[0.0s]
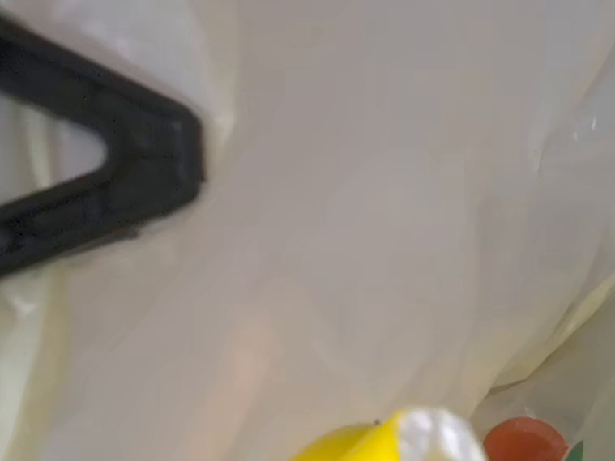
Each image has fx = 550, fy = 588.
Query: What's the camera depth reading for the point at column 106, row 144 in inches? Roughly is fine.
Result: ~4 inches.
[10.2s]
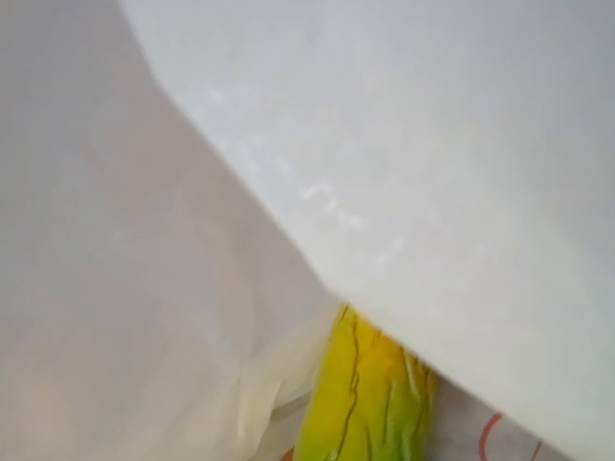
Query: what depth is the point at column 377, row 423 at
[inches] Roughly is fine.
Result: ~7 inches.
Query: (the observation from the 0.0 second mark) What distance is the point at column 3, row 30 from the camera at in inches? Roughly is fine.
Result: ~3 inches.
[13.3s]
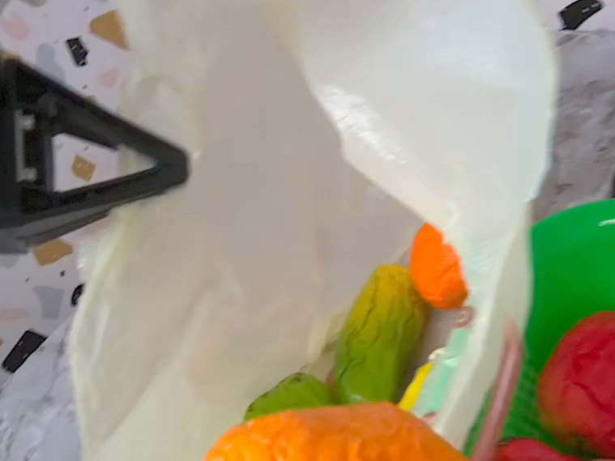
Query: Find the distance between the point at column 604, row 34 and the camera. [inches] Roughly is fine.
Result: ~21 inches.
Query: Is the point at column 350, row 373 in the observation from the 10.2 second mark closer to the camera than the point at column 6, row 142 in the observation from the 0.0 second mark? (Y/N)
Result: N.
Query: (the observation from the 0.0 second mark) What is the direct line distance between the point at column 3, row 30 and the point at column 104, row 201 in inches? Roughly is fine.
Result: ~1 inch.
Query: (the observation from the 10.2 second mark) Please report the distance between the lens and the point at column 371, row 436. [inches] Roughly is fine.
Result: ~7 inches.
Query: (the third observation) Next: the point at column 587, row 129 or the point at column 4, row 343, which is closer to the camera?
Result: The point at column 587, row 129.
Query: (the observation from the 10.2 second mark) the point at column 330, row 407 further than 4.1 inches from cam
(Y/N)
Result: Y.
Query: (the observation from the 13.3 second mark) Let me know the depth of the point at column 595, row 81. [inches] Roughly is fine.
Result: ~19 inches.
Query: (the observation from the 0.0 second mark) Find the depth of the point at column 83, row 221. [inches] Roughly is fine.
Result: ~4 inches.
